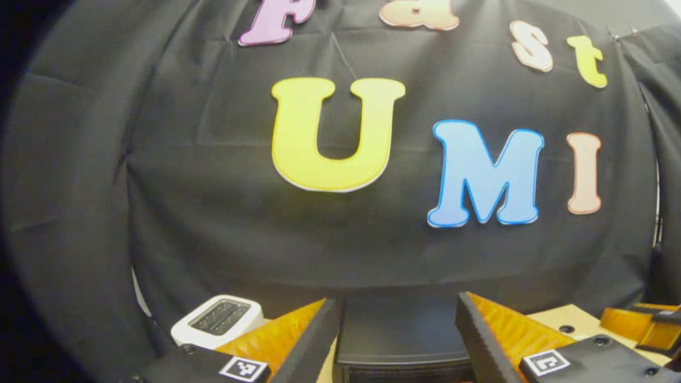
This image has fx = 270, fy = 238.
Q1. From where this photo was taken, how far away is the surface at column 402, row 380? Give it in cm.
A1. In camera coordinates, the surface at column 402, row 380 has a depth of 30.6 cm.

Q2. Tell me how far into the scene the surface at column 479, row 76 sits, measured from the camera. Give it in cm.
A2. The camera sees the surface at column 479, row 76 at a depth of 60.6 cm.

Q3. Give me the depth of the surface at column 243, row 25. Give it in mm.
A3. In camera coordinates, the surface at column 243, row 25 has a depth of 664 mm.

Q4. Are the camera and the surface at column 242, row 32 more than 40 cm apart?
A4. Yes.

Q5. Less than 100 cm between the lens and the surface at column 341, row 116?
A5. Yes.

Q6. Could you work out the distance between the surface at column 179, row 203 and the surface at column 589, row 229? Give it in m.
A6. The distance separating the surface at column 179, row 203 and the surface at column 589, row 229 is roughly 1.311 m.

